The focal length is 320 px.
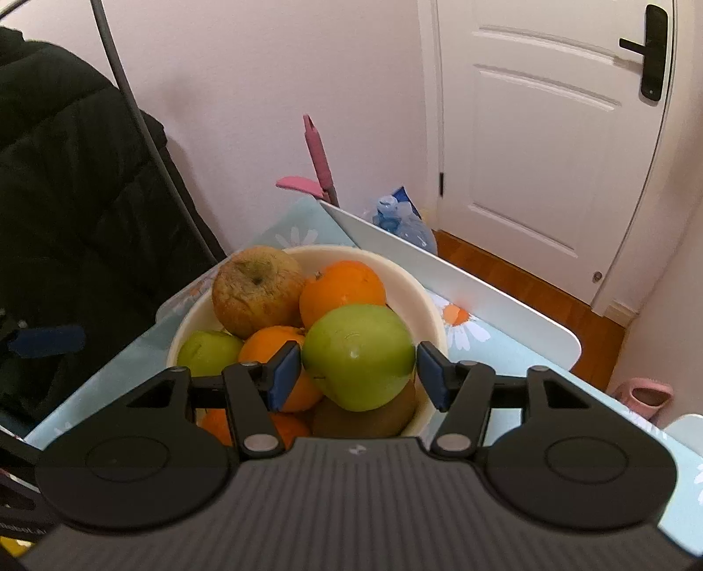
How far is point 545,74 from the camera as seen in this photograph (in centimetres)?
72.5

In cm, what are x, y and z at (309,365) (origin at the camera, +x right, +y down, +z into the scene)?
(-1.9, 3.9, 13.2)

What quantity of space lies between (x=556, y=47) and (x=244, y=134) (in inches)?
35.26

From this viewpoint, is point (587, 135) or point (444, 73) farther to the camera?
point (444, 73)

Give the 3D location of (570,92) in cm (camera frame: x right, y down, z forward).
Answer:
(62.7, -52.0, 69.7)

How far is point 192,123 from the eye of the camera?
1.941 ft

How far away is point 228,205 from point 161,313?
56.4 centimetres

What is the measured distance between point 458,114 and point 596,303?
0.90 meters

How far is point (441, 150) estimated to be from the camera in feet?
3.95

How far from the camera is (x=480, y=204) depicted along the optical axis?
122.9 cm

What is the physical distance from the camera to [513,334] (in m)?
0.22

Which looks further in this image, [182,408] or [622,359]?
[622,359]

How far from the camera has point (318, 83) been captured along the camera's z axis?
0.77 meters

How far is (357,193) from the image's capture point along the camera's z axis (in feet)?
3.56

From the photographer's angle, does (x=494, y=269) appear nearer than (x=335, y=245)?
No

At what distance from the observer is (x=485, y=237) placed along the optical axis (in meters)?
1.31

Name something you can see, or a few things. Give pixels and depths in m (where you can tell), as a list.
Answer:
- black jacket (66, 198)
- wrinkled brown apple (255, 294): 0.211 m
- blue bag (404, 220): 0.884 m
- cream bowl (405, 287): 0.242 m

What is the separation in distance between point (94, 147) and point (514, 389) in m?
0.57
